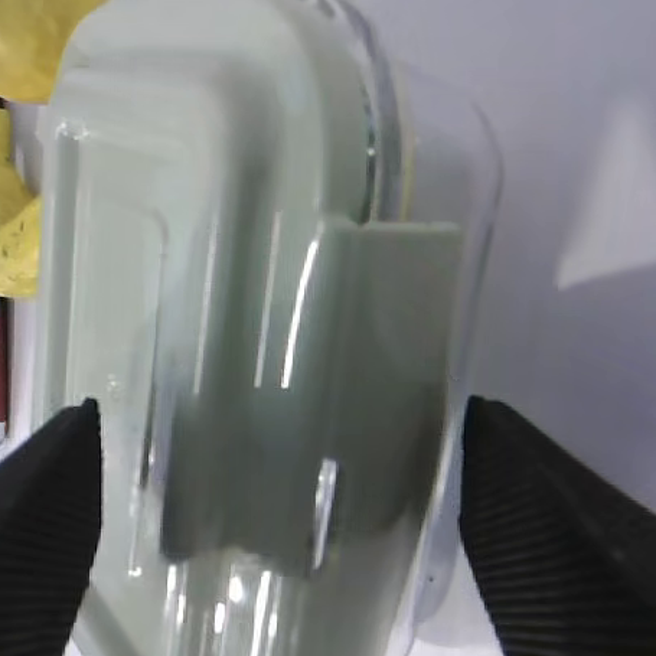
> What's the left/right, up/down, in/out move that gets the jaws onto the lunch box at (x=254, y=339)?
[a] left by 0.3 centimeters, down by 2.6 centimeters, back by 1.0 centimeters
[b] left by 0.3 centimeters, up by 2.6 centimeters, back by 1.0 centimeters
[b]
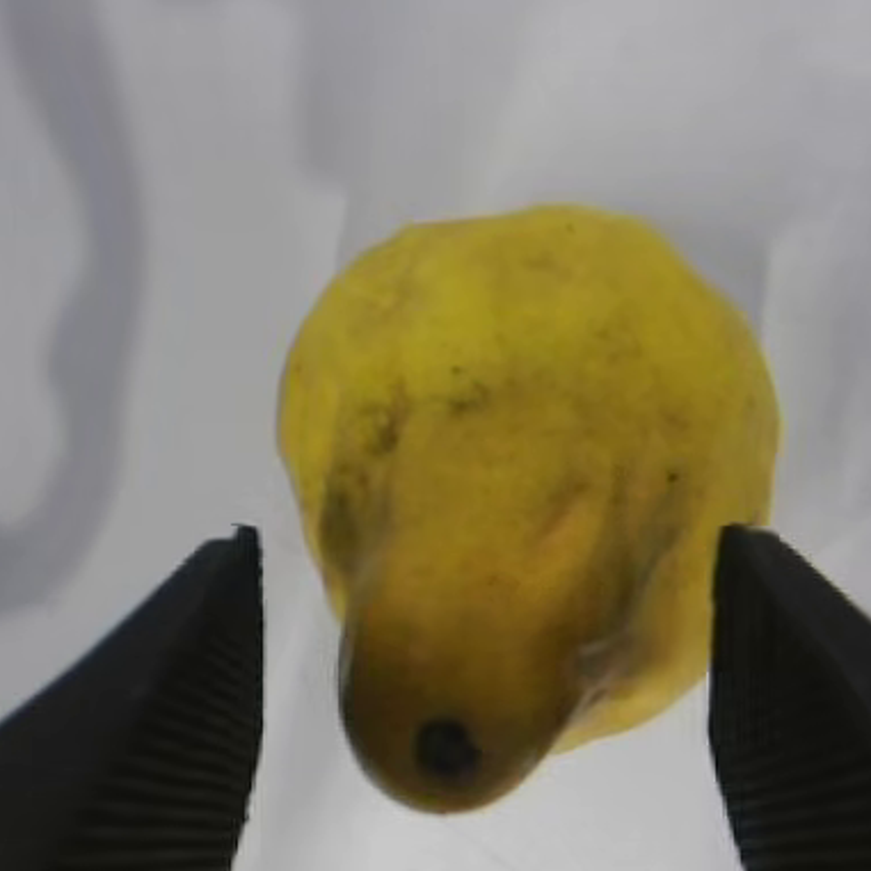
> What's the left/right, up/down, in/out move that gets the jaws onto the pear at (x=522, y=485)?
Right by 0.4 centimeters, up by 1.4 centimeters, forward by 0.2 centimeters
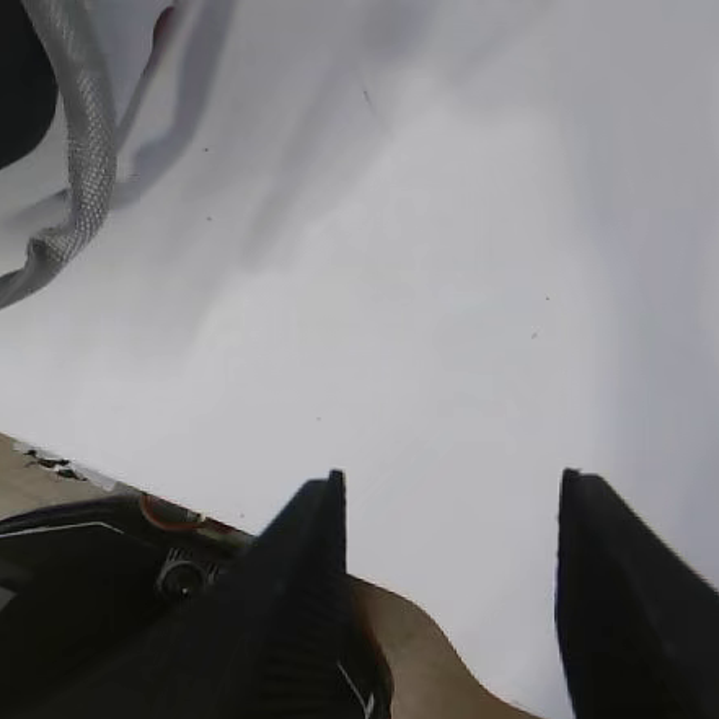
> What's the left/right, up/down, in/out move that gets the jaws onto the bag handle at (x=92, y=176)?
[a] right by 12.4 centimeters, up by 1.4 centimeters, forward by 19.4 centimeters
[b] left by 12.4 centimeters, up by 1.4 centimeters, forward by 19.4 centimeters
[b]
